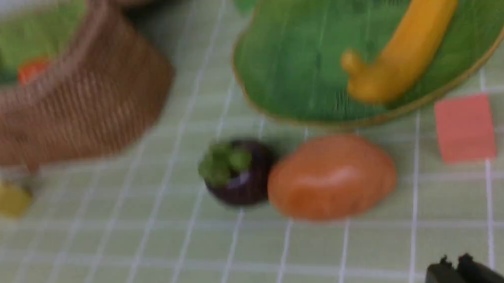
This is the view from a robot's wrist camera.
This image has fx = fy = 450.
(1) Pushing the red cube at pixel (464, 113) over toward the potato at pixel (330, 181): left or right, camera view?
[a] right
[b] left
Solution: b
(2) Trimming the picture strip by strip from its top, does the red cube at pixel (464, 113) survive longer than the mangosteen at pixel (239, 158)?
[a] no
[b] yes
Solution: a
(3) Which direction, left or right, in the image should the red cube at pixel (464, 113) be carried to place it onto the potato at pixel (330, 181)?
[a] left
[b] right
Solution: a
